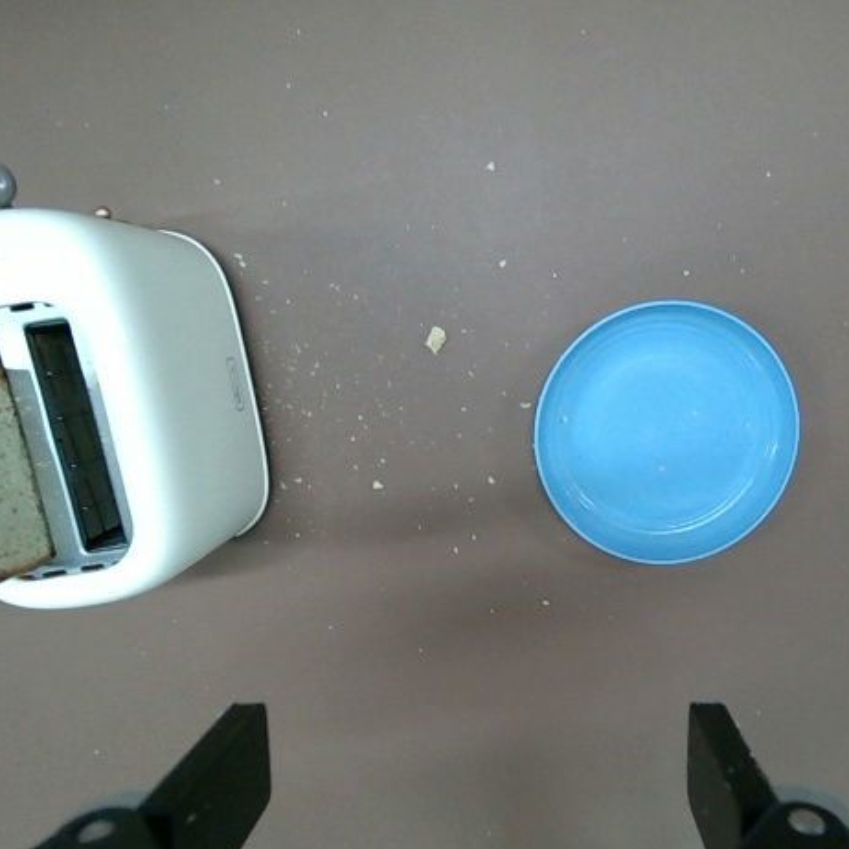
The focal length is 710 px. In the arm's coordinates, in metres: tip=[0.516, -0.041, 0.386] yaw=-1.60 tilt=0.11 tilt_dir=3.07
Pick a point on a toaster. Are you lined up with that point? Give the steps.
Toaster: pixel (105, 316)
Where the gripper would land: (514, 428)
Gap right in the picture: about -0.214 m
Gap up in the picture: about 0.093 m
Picture right, in the arm's axes = (cos(yaw), sin(yaw)) = (cos(-1.60), sin(-1.60)) = (-0.029, -1.000)
Picture up, in the arm's axes = (-sin(yaw), cos(yaw)) = (1.000, -0.029)
Move = gap right * picture right + gap up * picture up = -0.214 * (-0.029, -1.000) + 0.093 * (1.000, -0.029) = (0.099, 0.211) m
New position = tip + move = (0.516, -0.041) + (0.099, 0.211) = (0.615, 0.170) m
Length of the move = sqrt(0.099^2 + 0.211^2) = 0.233 m
Lined up (within 0.02 m)? 0.233 >= 0.02, so no
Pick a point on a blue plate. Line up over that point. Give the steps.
Blue plate: pixel (669, 405)
Where the gripper would land: (514, 428)
Gap right in the picture: about 0.120 m
Gap up in the picture: about 0.015 m
Picture right, in the arm's axes = (cos(yaw), sin(yaw)) = (cos(-1.60), sin(-1.60)) = (-0.029, -1.000)
Picture up, in the arm's axes = (-sin(yaw), cos(yaw)) = (1.000, -0.029)
Move = gap right * picture right + gap up * picture up = 0.120 * (-0.029, -1.000) + 0.015 * (1.000, -0.029) = (0.012, -0.120) m
New position = tip + move = (0.516, -0.041) + (0.012, -0.120) = (0.528, -0.161) m
Length of the move = sqrt(0.012^2 + (-0.120)^2) = 0.121 m
Already lined up (within 0.02 m)? 0.121 >= 0.02, so no
